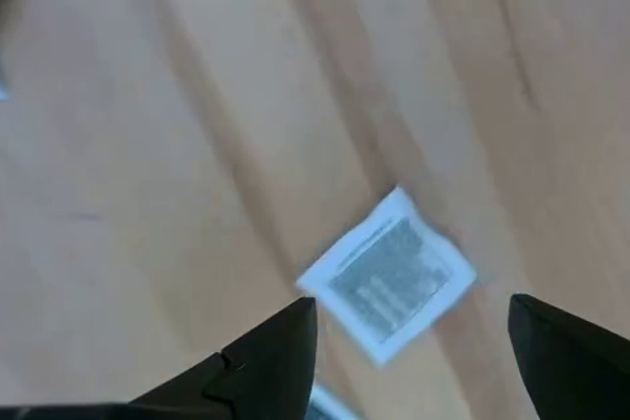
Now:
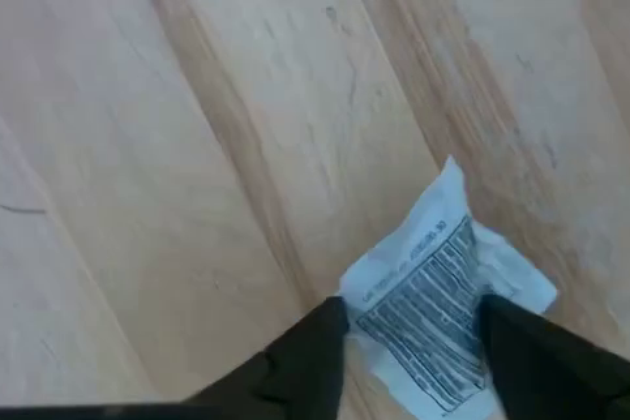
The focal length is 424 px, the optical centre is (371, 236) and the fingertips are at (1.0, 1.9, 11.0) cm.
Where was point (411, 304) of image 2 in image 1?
[359, 273]
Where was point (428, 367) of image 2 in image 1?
[370, 310]
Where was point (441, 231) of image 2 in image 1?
[389, 224]
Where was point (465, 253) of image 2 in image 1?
[404, 234]
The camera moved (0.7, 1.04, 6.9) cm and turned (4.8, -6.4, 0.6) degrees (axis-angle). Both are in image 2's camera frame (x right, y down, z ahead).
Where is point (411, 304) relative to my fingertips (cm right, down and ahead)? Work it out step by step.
Same point in image 1: (359, 273)
Lens distortion: small
With the camera's turn undone = (359, 273) rotated by (-4.8, 6.4, -0.6) degrees = (407, 309)
Parallax in y = 309 - 304 = 5 px, too small to triangulate
Estimated depth ≈ 9.4 cm
Right of the camera = (x - centre x) * depth / focal length = (411 - 371) * 9.4 / 424 = 0.9 cm
Down from the camera = (y - centre y) * depth / focal length = (304 - 236) * 9.4 / 424 = 1.5 cm
From the fingertips = (right, down, depth) - fingertips = (0.9, 1.5, 9.4) - (1.0, 1.9, 11.0) = (-0.1, -0.4, -1.6) cm
Between the fingers? yes
